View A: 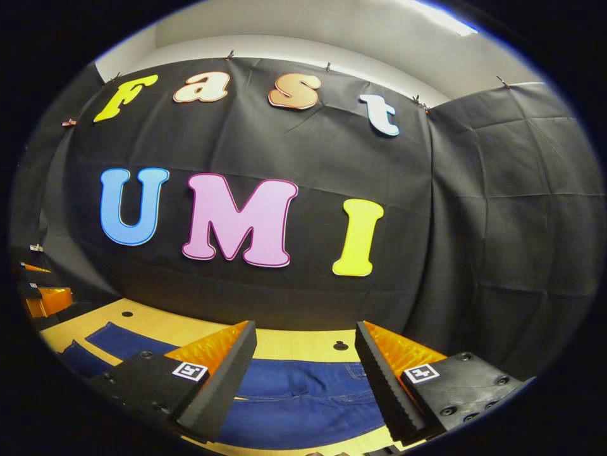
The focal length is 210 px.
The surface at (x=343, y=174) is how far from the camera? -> approximately 61.4 cm
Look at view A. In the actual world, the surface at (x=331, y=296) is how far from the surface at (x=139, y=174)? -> approximately 80.5 cm
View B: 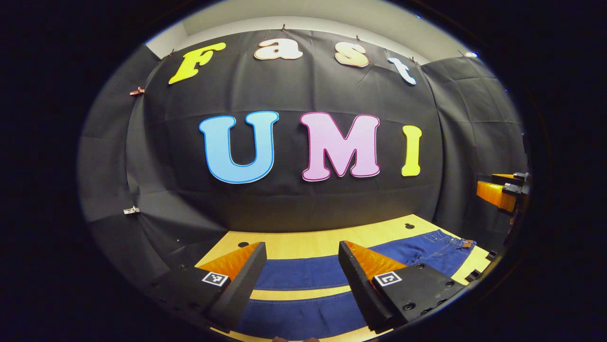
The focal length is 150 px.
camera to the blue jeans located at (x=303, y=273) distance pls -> approximately 41.9 cm
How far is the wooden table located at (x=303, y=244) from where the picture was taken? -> approximately 62.1 cm
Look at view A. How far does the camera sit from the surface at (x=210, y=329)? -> approximately 54.4 cm
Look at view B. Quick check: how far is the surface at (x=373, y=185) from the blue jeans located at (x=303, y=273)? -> approximately 51.1 cm
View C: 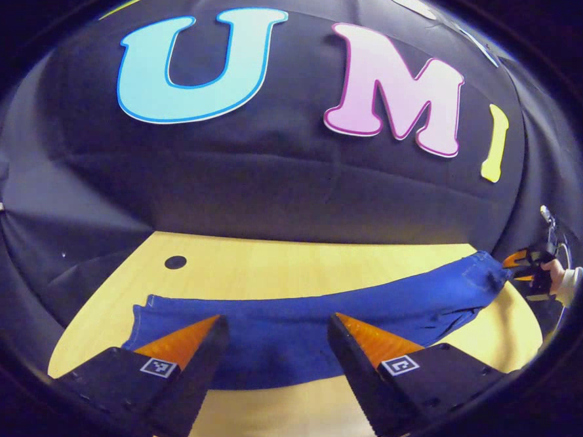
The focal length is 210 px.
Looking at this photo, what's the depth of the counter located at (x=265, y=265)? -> approximately 45.6 cm
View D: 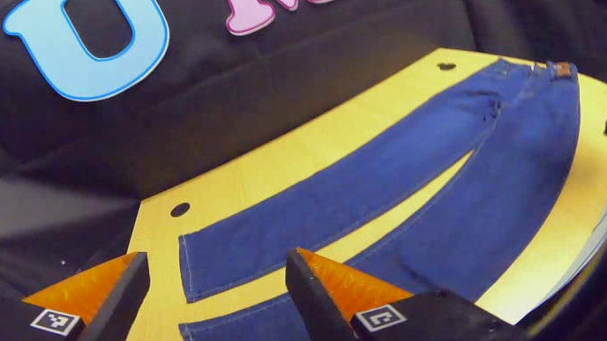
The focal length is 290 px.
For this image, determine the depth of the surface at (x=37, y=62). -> approximately 33.1 cm
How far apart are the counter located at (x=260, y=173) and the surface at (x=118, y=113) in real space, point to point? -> approximately 36.5 cm
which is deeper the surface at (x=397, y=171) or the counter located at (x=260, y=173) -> the counter located at (x=260, y=173)
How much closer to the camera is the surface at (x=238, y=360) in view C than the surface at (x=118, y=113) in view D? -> 27.0 cm
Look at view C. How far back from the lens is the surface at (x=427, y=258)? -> approximately 51.4 cm
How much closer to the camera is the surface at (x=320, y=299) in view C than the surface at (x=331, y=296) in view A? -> 29.2 cm
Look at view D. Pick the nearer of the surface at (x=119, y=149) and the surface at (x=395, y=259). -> the surface at (x=395, y=259)
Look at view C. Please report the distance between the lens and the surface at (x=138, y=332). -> approximately 21.7 cm
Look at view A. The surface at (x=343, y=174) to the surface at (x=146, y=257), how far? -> approximately 71.9 cm
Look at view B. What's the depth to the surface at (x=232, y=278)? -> approximately 7.2 cm
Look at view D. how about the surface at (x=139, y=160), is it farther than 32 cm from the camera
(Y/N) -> Y
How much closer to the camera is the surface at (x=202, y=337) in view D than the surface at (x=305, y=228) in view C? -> 20.0 cm
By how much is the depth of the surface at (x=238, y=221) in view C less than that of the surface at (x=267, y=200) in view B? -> 14.3 cm
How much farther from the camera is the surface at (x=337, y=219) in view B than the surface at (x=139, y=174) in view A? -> 22.3 cm
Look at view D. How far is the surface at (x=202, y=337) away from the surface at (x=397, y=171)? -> approximately 43.9 cm
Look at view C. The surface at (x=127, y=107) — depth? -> approximately 24.5 cm
